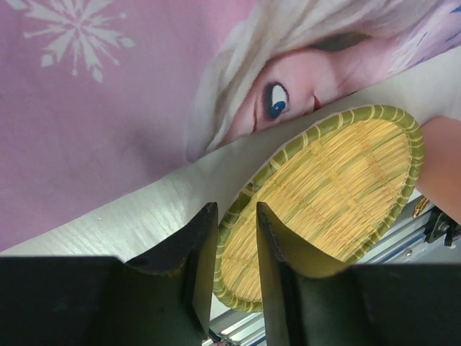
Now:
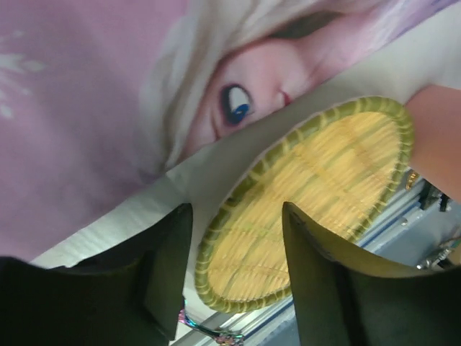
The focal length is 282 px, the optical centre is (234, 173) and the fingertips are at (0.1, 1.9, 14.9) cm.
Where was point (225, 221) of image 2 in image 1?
[244, 206]
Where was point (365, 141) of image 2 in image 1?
[377, 151]
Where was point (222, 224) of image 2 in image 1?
[241, 208]
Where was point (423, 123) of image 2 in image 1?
[433, 147]
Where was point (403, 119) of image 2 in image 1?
[413, 131]
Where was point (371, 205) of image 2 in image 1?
[380, 219]
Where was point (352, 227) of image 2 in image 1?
[360, 240]
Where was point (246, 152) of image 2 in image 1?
[273, 144]
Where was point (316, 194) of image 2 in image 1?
[328, 199]
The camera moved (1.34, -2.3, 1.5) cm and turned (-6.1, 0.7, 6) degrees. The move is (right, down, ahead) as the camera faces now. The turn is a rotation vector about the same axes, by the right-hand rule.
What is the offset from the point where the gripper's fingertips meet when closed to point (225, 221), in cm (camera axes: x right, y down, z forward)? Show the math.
In image 1: (244, 206)
Lens distortion: small
With the camera's turn undone = (244, 206) rotated by (6.1, -0.7, -6) degrees = (242, 175)
Shift in y = 175 - 221 = -46 px
Pixels from centre = 175 - 173 = 2 px
Depth = (focal length * move down - pixels from centre * move ahead) / shift = (282 * (-2.3) - 2 * 1.5) / (-46) = (-648.6 - 3) / (-46) = -651.6 / (-46) = 14.2 cm
Right of the camera = (x - centre x) * depth / focal length = (225 - 234) * 14.2 / 282 = -0.5 cm
Down from the camera = (y - centre y) * depth / focal length = (221 - 173) * 14.2 / 282 = 2.4 cm
From the fingertips = (right, down, depth) - fingertips = (-0.5, 2.4, 14.2) - (0.1, 1.9, 14.9) = (-0.6, 0.5, -0.7) cm
Between the fingers? yes
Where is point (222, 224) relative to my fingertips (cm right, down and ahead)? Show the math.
In image 1: (241, 208)
Lens distortion: small
With the camera's turn undone = (241, 208) rotated by (6.1, -0.7, -6) degrees = (240, 177)
Shift in y = 177 - 224 = -47 px
Pixels from centre = 177 - 173 = 4 px
Depth = (focal length * move down - pixels from centre * move ahead) / shift = (282 * (-2.3) - 4 * 1.5) / (-47) = (-648.6 - 6) / (-47) = -654.6 / (-47) = 13.9 cm
Right of the camera = (x - centre x) * depth / focal length = (222 - 234) * 13.9 / 282 = -0.6 cm
Down from the camera = (y - centre y) * depth / focal length = (224 - 173) * 13.9 / 282 = 2.5 cm
From the fingertips = (right, down, depth) - fingertips = (-0.6, 2.5, 13.9) - (0.1, 1.9, 14.9) = (-0.7, 0.6, -1.0) cm
Between the fingers? yes
